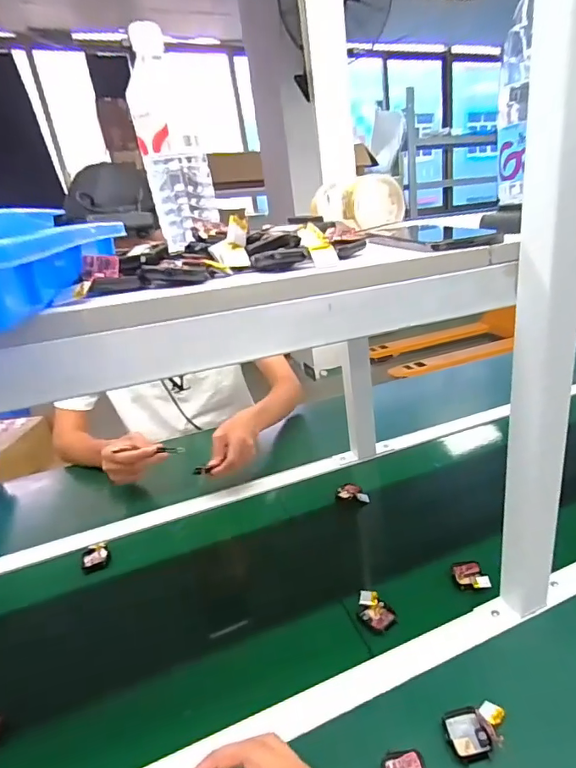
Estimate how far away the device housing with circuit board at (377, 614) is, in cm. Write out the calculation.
Edge pixels: (360, 593), (391, 627)
Real size ≈ 5.7 cm
Size in pixels = √((391 − 360)² + (627 − 593)²) = 46 px
Focal length ≈ 480 px
Depth = focal length × real size ÷ size in pixels = 480 × 5.7 ÷ 46 = 59.5 cm
